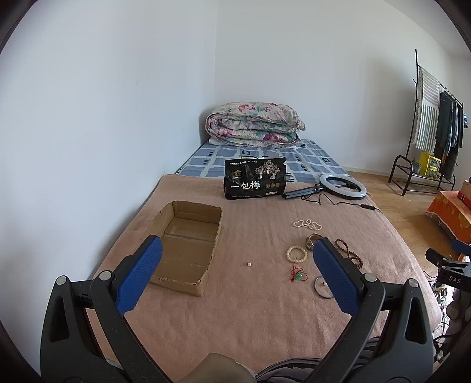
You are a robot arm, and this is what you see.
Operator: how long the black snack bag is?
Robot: 24.2 cm
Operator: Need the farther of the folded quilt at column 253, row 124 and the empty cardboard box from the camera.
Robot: the folded quilt
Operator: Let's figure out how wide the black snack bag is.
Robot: 15.2 cm
